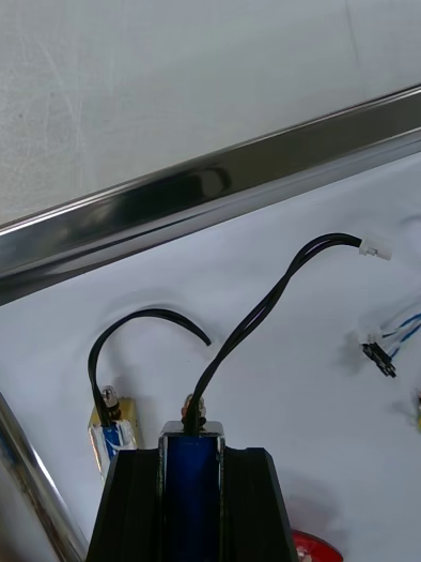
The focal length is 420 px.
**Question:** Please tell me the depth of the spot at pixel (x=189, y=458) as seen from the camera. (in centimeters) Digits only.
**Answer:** 10.1

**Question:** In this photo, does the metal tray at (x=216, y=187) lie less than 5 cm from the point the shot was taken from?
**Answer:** no

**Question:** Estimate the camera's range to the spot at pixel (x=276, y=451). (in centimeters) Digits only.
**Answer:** 17.6

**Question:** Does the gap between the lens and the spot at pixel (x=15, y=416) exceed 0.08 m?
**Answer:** yes

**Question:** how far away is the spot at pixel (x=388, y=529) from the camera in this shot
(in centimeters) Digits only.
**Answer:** 19.8

